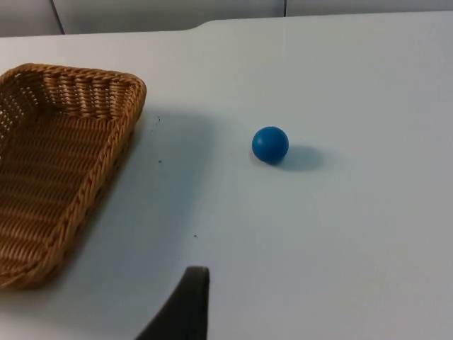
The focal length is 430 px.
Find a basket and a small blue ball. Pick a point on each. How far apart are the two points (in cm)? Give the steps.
Basket: pixel (78, 81), depth: about 55.7 cm
Small blue ball: pixel (270, 144), depth: about 50.7 cm
Offset in the image plane: about 25.6 cm
Depth offset = 55.7 - 50.7 = 5.0 cm
Straight-line distance = sqrt(offset in the image plane^2 + depth offset^2) = sqrt(25.6^2 + 5.0^2) = 26.1 cm
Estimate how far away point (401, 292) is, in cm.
41.7
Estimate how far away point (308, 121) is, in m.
0.584
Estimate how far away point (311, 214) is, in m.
0.482
